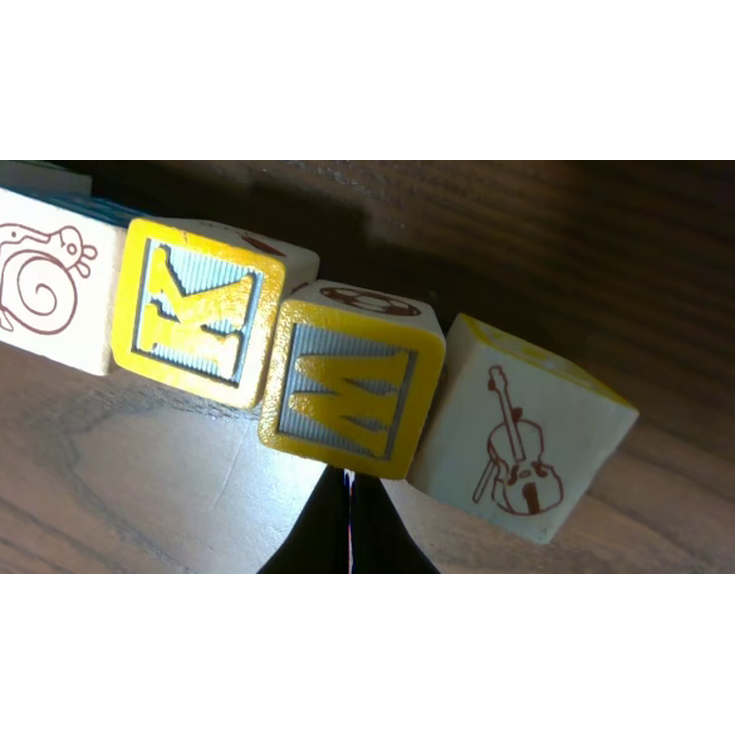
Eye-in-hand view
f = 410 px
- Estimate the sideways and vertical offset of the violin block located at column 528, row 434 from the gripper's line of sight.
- You'd go 3.3 centimetres to the right and 2.8 centimetres up.
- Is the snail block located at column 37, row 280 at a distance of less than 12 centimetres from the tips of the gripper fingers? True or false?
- true
